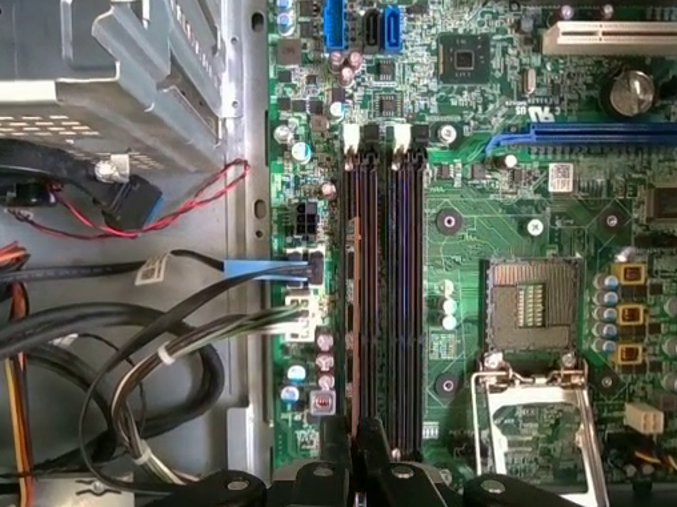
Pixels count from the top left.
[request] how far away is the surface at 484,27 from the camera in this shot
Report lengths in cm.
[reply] around 23.7 cm
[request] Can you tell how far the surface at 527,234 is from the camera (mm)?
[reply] around 242 mm
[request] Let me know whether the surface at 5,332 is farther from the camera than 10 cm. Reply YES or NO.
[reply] YES
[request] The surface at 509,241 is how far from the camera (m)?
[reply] around 0.242 m
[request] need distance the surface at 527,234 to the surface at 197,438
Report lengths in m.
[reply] around 0.181 m
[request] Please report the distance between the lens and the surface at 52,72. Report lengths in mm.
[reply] around 236 mm
